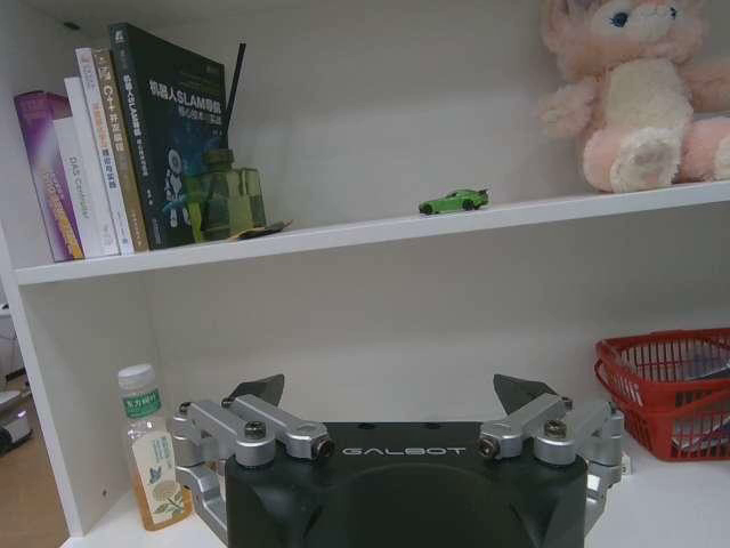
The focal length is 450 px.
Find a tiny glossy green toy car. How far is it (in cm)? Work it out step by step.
Location: (453, 202)
Edges: (419, 205), (488, 197)
Size in pixels = sqrt((488 - 419)^2 + (205 - 197)^2) = 69 px
Actual size ≈ 8.0 cm
Distance from the camera = focal length * actual size / size in pixels = 450 * 8.0 / 69 = 52.2 cm
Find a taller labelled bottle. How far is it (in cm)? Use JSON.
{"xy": [154, 462], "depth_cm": 55.0}
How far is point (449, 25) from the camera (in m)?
0.641
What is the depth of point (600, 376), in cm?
65.7
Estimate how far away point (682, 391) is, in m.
0.522
